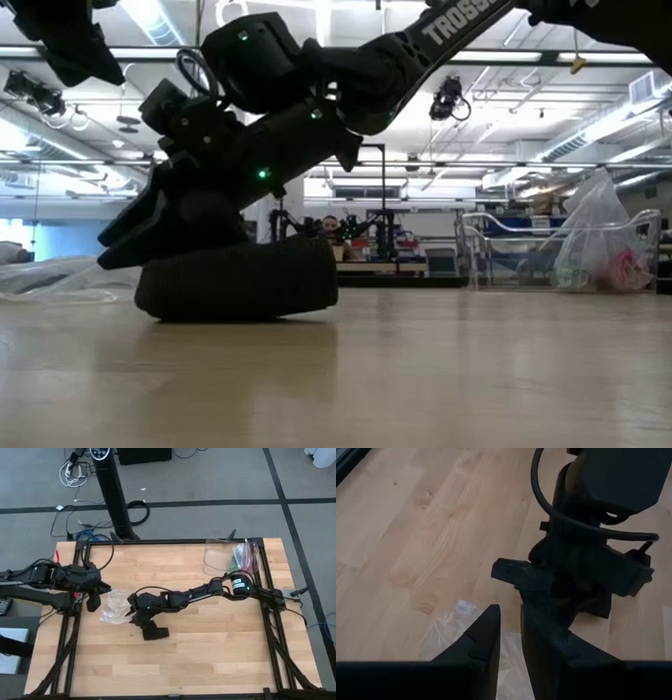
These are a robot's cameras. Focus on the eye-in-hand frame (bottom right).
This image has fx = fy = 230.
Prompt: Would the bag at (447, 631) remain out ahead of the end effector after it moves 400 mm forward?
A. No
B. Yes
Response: A

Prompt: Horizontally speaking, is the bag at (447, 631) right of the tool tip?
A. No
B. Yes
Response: A

